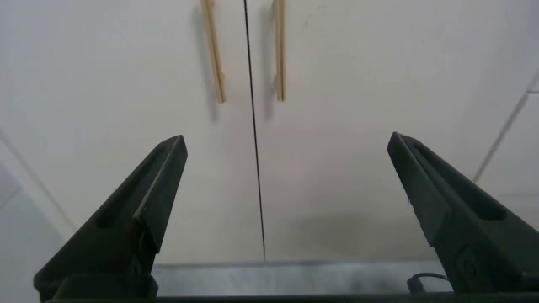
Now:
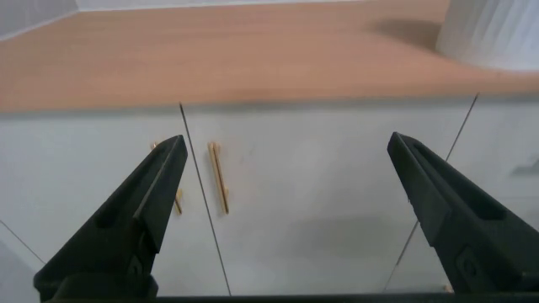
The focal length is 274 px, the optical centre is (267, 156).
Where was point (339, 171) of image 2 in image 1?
[429, 46]
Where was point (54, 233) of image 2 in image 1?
[55, 149]
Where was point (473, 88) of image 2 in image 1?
out of view
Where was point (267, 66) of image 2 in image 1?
out of view
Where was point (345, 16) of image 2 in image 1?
out of view
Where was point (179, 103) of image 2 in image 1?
out of view
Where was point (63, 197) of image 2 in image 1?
[70, 86]
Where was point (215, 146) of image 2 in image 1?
out of view
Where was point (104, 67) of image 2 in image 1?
out of view
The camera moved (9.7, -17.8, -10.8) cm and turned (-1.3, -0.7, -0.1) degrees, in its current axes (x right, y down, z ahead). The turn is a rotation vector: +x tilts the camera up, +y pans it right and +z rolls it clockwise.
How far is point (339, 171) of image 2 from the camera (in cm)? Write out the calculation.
In image 1: (429, 46)
Lens distortion: small
Corrected for the turn = (429, 46) rotated by (1.3, 0.7, 0.1) degrees = (435, 38)
Shift in y = 38 - 171 = -133 px
Pixels from centre = 38 - 156 = -118 px
Depth = (focal length * move down - pixels from centre * move ahead) / shift = (274 * (-17.8) - (-118) * (-10.8)) / (-133) = (-4877.2 - 1274.4) / (-133) = -6151.6 / (-133) = 46.3 cm
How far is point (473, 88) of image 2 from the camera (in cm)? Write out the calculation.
In image 1: out of view, so can't triangulate
Estimated depth: about 35.5 cm
